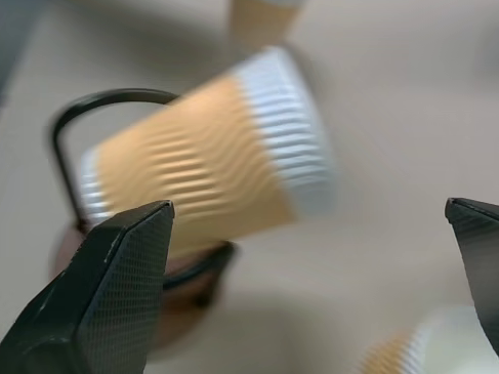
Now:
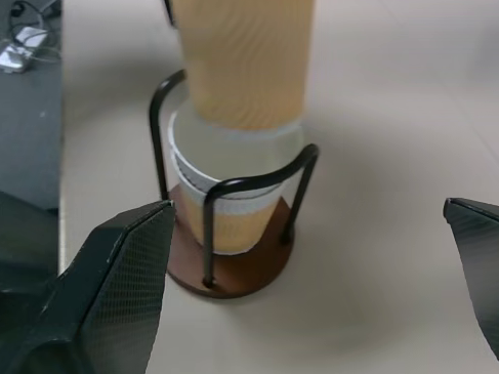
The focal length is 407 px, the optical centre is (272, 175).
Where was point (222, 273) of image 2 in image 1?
hidden
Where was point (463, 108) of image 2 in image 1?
[462, 192]
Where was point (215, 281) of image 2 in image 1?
hidden
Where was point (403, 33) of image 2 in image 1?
[429, 86]
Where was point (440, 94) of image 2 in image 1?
[442, 169]
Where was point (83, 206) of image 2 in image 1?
out of view
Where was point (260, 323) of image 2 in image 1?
out of view
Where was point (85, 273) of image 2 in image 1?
on the gripper
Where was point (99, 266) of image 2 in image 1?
on the gripper
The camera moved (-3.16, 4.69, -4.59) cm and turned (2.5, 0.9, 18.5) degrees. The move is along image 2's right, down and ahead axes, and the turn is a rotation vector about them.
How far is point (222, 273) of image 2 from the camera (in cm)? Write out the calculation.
In image 1: hidden, so can't triangulate
Depth ≈ 27.7 cm
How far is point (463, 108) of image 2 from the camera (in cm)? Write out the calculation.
In image 1: (462, 192)
Lens distortion: small
Corrected for the turn = (462, 192) rotated by (-2.5, -0.9, -18.5) degrees = (453, 150)
Parallax in y = 150 - 108 = 42 px
Pixels from centre = 150 - 175 = -25 px
Depth = (focal length · move down - pixels from centre · move ahead) / parallax = (407 · 4.69 - (-25) · (-4.59)) / 42 = (1908.83 - 114.75) / 42 = 1794.08 / 42 = 42.7 cm
